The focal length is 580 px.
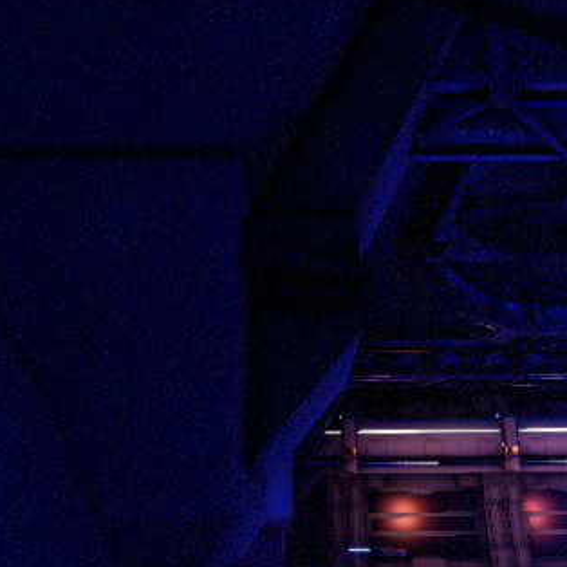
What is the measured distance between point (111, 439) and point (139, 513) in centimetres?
33

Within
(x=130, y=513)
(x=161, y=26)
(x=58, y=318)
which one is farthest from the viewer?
(x=161, y=26)

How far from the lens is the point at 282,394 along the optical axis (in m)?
3.26

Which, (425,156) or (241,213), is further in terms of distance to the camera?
(425,156)

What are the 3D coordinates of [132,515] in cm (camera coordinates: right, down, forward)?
(-61, 95, 244)

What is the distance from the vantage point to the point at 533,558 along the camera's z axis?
701 inches

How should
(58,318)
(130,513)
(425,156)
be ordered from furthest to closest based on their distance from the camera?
1. (425,156)
2. (58,318)
3. (130,513)

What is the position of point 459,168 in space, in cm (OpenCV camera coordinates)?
(288, -188, 923)

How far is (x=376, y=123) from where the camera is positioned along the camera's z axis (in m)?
3.91

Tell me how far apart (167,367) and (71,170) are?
1.20 meters

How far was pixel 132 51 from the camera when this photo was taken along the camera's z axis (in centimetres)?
335

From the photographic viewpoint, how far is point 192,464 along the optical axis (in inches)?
98.2

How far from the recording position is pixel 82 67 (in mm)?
3315

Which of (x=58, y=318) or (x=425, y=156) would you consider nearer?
(x=58, y=318)

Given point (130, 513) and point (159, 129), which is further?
point (159, 129)

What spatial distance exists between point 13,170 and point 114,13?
1.17 meters

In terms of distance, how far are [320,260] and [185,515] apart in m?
1.45

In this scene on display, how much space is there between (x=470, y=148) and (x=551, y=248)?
8.06 m

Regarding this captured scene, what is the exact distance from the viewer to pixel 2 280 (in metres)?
2.84

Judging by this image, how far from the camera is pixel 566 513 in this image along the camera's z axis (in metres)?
18.3

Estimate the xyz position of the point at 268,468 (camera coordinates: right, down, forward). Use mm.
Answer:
(-95, 1252, 3980)

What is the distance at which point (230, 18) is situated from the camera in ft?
11.2

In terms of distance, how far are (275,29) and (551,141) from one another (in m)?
2.77
